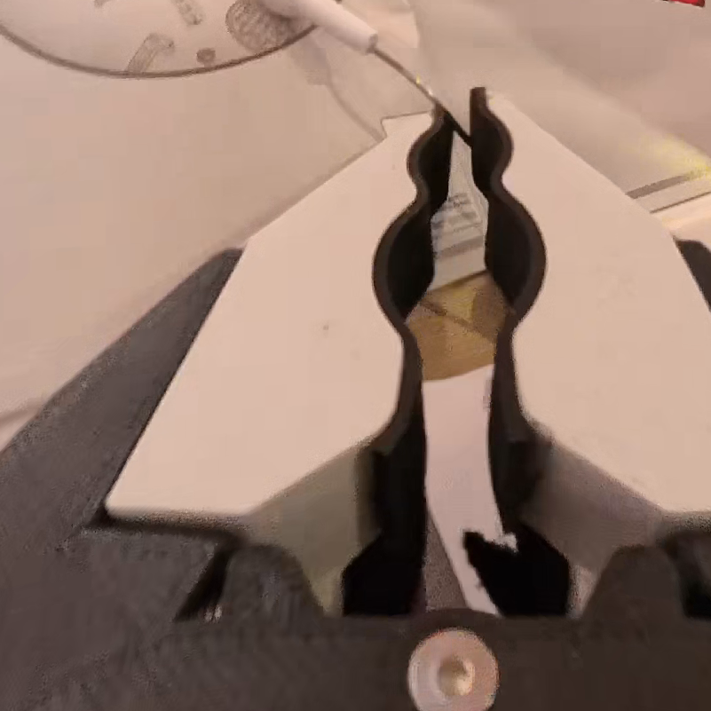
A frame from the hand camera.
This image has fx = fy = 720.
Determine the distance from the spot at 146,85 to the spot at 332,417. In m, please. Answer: Approx. 0.105 metres
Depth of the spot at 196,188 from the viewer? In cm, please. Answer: Approx. 15.0 centimetres
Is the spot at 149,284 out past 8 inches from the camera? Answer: Nope
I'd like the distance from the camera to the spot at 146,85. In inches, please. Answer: Approx. 5.9 inches
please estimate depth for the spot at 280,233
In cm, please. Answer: Approx. 9.8 centimetres
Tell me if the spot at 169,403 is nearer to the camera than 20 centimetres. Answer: Yep
